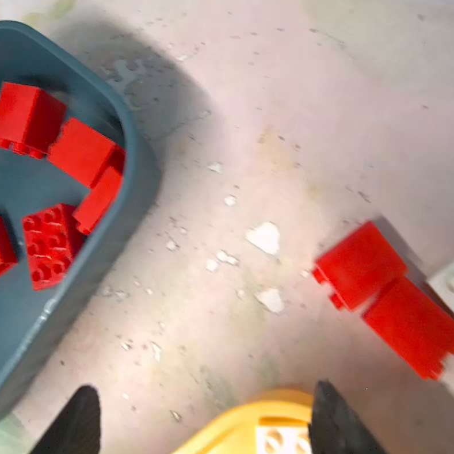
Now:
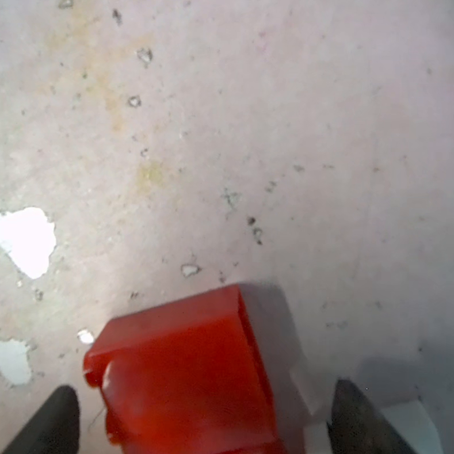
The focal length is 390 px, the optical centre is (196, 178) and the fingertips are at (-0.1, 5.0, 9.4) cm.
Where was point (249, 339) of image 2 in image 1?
[379, 232]
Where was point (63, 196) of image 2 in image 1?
[279, 212]
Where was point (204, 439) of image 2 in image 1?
[379, 282]
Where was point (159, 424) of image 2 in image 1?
[357, 283]
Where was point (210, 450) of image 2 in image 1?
[383, 285]
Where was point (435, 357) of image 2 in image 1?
out of view
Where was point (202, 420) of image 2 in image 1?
[375, 274]
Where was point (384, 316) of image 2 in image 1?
[435, 212]
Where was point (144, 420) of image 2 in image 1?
[349, 282]
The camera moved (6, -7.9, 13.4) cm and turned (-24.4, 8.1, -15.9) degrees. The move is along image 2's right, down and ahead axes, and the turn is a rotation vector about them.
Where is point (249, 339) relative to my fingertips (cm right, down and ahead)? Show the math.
In image 1: (379, 232)
Lens distortion: small
With the camera's turn undone = (379, 232) rotated by (24.4, -8.1, 15.9) degrees = (319, 106)
Shift in y = 106 - 339 = -233 px
Pixels from centre = 106 - 178 = -72 px
Depth = (focal length · move down - pixels from centre · move ahead) / shift = (390 · (-7.9) - (-72) · 13.4) / (-233) = (-3081 - (-964.8)) / (-233) = -2116.2 / (-233) = 9.1 cm
Right of the camera ≈ 1.2 cm
Down from the camera ≈ 3.5 cm
From the fingertips = (right, down, depth) - fingertips = (1.2, 3.5, 9.1) - (-0.1, 5.0, 9.4) = (1.3, -1.5, -0.3) cm
Between the fingers? maybe
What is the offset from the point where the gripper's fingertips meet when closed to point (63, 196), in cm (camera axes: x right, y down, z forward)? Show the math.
In image 1: (279, 212)
Lens distortion: small
With the camera's turn undone = (279, 212) rotated by (24.4, -8.1, 15.9) degrees = (236, 58)
Shift in x = 236 - 63 = 173 px
Pixels from centre = 236 - 196 = 40 px
Depth = (focal length · move right - pixels from centre · move ahead) / shift = (390 · 6 - 40 · 13.4) / 173 = (2340 - 536) / 173 = 1804 / 173 = 10.4 cm
Right of the camera = (x - centre x) · depth / focal length = (63 - 196) · 10.4 / 390 = -3.5 cm
Down from the camera = (y - centre y) · depth / focal length = (196 - 178) · 10.4 / 390 = 0.5 cm
From the fingertips = (right, down, depth) - fingertips = (-3.5, 0.5, 10.4) - (-0.1, 5.0, 9.4) = (-3.4, -4.5, 1.0) cm
Between the fingers? no
